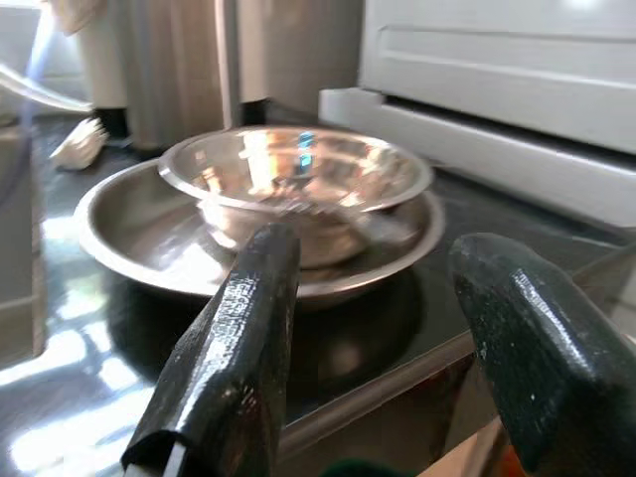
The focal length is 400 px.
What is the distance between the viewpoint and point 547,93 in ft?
1.172

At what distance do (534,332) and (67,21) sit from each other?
19.11 inches

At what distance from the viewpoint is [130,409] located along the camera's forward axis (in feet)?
0.450

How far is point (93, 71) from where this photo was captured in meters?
0.418

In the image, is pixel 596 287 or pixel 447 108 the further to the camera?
pixel 447 108

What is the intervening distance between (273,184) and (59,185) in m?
0.178

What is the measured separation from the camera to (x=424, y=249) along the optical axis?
0.595 ft

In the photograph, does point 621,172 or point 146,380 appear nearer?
point 146,380

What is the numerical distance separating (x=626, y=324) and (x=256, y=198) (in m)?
0.326

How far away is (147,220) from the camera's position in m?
0.239

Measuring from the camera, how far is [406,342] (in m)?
0.183

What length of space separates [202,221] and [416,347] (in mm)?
151

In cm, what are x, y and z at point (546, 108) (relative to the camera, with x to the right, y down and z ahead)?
(20.6, -11.6, 36.1)

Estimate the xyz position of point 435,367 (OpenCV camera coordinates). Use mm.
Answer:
(52, 59, 179)

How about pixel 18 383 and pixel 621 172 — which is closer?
pixel 18 383

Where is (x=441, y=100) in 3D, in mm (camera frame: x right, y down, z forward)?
(140, -155, 456)

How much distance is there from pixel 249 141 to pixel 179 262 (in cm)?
9.5

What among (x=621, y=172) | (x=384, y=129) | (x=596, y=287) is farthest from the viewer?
(x=384, y=129)

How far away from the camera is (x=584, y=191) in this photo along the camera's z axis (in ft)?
1.127

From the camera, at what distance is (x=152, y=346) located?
16.4cm

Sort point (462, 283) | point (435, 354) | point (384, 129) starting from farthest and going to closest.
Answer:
point (384, 129) → point (435, 354) → point (462, 283)

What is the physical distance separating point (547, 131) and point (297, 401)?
344mm

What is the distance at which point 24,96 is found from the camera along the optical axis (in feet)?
1.502
